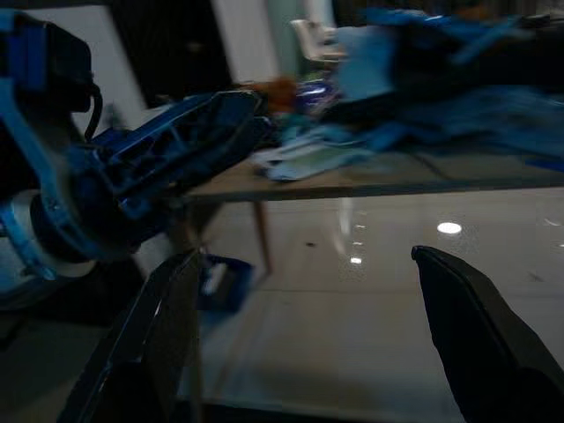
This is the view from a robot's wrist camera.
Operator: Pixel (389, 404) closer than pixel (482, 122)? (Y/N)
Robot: N
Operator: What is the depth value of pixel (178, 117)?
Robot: Looks like 16 centimetres.
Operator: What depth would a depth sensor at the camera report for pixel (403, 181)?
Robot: 37 centimetres from the camera.
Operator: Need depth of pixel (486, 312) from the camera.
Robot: 7 centimetres from the camera.
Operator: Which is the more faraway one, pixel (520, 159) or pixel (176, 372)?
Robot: I'd go with pixel (520, 159).
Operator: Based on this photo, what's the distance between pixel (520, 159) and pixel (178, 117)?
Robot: Estimated: 35 centimetres.
